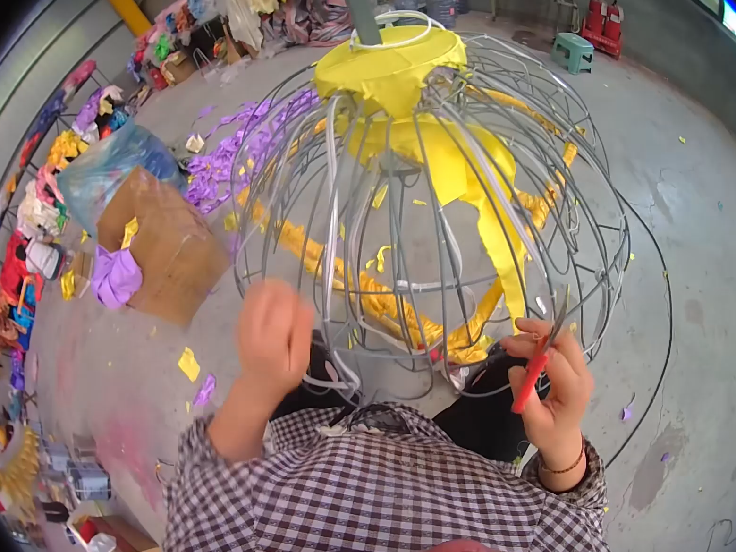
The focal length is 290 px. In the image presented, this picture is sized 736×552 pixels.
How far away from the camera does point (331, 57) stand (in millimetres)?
324

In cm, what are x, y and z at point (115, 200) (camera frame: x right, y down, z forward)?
(-145.9, -45.3, 116.1)

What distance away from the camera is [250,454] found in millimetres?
271

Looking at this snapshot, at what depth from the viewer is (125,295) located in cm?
86.7

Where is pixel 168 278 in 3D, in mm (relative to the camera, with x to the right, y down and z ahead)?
(-904, 3, 1096)

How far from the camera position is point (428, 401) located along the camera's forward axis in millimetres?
880

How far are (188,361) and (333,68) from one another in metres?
1.373

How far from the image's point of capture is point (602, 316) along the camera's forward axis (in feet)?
0.909

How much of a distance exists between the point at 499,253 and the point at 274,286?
281 millimetres

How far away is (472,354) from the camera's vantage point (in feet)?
1.499

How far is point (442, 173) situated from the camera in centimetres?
36.1

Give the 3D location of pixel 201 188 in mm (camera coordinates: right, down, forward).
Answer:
(-1090, -578, 1624)

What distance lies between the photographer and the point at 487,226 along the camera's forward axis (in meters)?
0.349

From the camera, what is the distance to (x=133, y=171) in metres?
1.084

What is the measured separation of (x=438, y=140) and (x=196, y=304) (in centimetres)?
143.5
